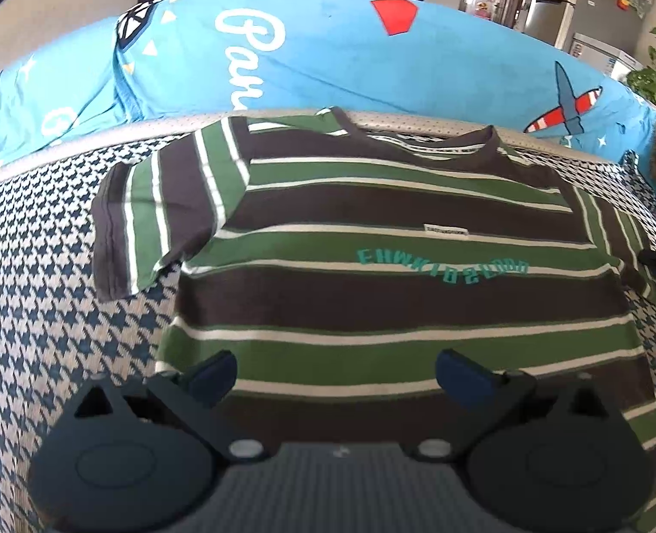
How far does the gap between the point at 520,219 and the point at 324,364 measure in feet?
0.744

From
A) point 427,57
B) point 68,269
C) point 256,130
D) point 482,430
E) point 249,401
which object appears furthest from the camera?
point 427,57

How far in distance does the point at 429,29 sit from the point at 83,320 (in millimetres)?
473

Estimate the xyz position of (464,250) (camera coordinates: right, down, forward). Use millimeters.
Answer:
(106, -13, 234)

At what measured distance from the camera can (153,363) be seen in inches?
6.75

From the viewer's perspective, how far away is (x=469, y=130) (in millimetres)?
364

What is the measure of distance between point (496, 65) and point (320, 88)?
0.249 metres

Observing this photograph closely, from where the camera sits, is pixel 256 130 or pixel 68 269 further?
pixel 256 130

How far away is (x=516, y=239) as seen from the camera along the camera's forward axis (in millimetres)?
246

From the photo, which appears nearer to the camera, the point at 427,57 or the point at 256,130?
the point at 256,130

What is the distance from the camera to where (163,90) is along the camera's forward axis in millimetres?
316

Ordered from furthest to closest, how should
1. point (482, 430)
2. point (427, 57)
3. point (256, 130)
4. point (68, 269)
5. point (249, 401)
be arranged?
point (427, 57) > point (256, 130) > point (68, 269) > point (249, 401) > point (482, 430)

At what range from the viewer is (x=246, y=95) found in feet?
1.125

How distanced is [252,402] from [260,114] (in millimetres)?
315

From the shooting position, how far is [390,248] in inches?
9.05

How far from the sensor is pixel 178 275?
0.696 feet

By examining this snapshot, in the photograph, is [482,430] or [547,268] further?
[547,268]

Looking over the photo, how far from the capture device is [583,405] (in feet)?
0.214

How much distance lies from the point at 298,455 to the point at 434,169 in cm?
29.4

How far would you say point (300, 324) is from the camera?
18.9cm

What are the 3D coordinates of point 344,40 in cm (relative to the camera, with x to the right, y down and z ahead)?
(1.7, -27.1, 31.4)

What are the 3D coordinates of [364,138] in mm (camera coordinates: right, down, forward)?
(37, -132, 310)

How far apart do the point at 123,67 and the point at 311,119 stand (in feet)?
0.869
